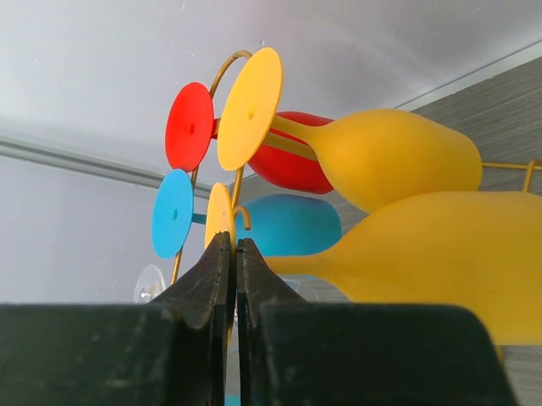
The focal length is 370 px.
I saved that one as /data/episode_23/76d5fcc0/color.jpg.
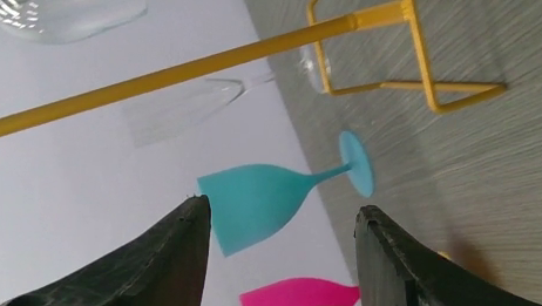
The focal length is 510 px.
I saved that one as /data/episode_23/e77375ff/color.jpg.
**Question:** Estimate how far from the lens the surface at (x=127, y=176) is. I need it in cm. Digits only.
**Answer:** 79.1

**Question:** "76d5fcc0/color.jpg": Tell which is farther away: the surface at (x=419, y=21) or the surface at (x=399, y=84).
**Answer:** surface at (x=399, y=84)

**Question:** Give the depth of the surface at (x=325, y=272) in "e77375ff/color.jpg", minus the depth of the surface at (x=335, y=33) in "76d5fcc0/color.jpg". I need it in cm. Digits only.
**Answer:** 38.1

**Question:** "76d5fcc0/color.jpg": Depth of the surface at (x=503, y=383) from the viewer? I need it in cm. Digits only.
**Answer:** 3.2

